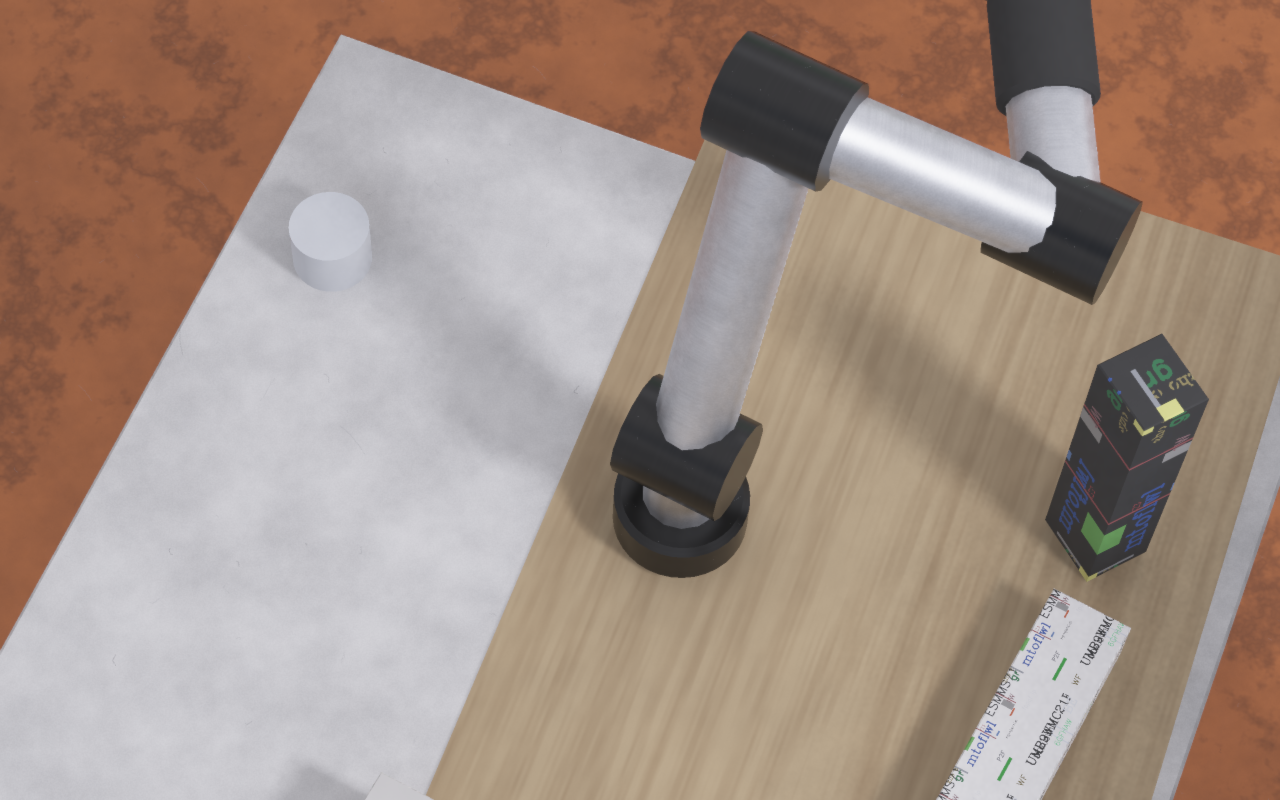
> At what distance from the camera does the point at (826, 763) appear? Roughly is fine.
About 1.7 m
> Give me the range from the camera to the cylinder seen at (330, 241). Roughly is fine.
About 1.8 m
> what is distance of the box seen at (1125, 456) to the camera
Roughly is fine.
About 1.6 m
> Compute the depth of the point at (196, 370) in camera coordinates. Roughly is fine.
About 1.8 m
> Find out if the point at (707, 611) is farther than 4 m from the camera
No
